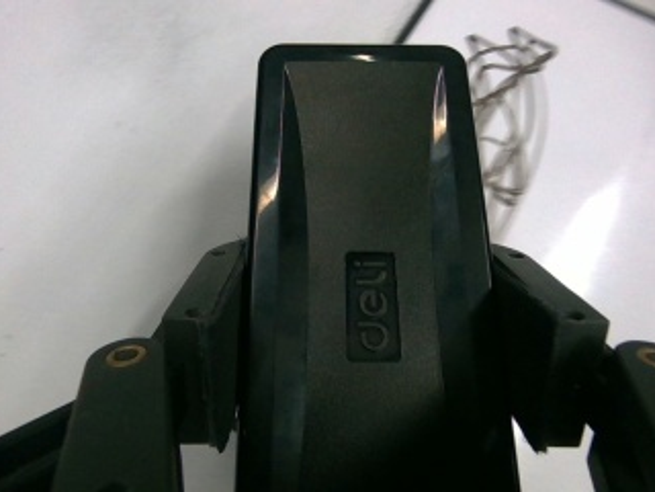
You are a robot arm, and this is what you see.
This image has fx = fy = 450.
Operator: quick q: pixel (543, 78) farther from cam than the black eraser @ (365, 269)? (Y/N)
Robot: Y
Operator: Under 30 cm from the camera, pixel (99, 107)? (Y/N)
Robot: Y
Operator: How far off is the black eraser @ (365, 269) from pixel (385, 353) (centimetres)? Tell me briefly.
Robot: The direct distance between pixel (385, 353) and the black eraser @ (365, 269) works out to 1.5 cm.
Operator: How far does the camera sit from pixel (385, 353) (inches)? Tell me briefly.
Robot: The distance from the camera to pixel (385, 353) is 2.9 in.
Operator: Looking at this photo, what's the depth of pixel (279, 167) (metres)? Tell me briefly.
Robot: From the viewpoint of this photo, pixel (279, 167) is 0.083 m away.
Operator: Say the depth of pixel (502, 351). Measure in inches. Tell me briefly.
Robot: The camera is separated from pixel (502, 351) by 2.9 in.
